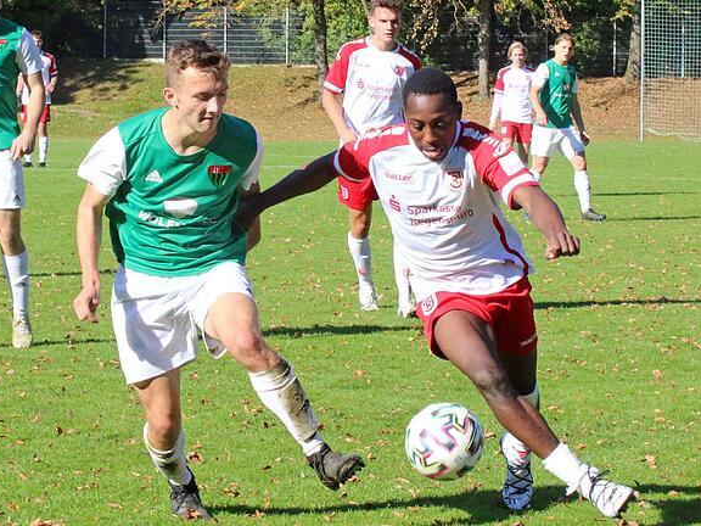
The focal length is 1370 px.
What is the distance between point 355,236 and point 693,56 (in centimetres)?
3331

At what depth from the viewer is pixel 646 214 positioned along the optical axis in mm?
18801

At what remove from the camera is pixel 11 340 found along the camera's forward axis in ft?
32.6

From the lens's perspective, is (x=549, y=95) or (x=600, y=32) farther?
(x=600, y=32)

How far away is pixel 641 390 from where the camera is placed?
27.2ft

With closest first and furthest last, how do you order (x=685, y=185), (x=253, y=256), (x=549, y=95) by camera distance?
(x=253, y=256)
(x=549, y=95)
(x=685, y=185)

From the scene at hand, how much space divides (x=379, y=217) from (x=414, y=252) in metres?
12.9

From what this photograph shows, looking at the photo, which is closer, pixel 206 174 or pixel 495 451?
pixel 206 174

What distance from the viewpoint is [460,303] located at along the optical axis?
5.58 meters

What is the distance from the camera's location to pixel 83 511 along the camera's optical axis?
584cm

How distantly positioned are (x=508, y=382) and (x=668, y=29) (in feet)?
134

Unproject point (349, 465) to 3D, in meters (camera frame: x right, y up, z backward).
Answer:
(0.00, -0.77, -5.22)

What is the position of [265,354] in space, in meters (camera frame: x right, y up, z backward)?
(-0.33, -0.36, -5.31)

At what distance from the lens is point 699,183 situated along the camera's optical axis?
79.0ft

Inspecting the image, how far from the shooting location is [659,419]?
7.52 meters

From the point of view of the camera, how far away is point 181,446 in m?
5.70

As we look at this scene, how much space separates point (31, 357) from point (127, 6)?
152 ft

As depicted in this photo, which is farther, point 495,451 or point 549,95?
point 549,95

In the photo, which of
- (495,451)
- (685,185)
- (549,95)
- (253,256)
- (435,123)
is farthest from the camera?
(685,185)

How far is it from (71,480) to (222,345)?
1.26 m

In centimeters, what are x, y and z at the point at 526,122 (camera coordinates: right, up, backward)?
(248, 198, -1945)

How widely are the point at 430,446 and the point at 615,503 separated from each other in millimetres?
780

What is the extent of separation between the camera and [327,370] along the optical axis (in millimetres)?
8874
